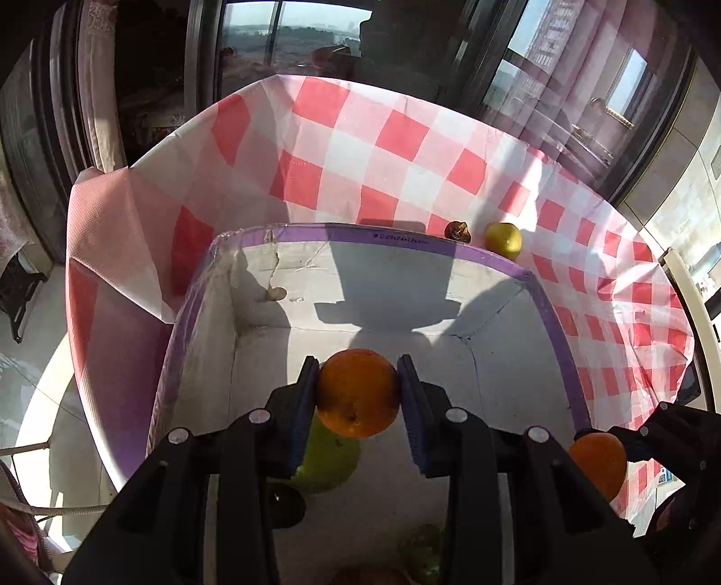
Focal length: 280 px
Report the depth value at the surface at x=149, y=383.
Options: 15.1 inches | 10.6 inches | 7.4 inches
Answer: 7.4 inches
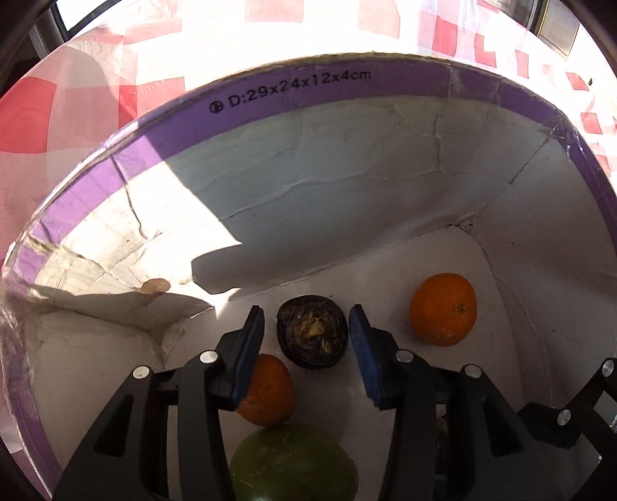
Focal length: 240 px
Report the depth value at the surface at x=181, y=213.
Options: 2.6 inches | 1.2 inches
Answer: 2.6 inches
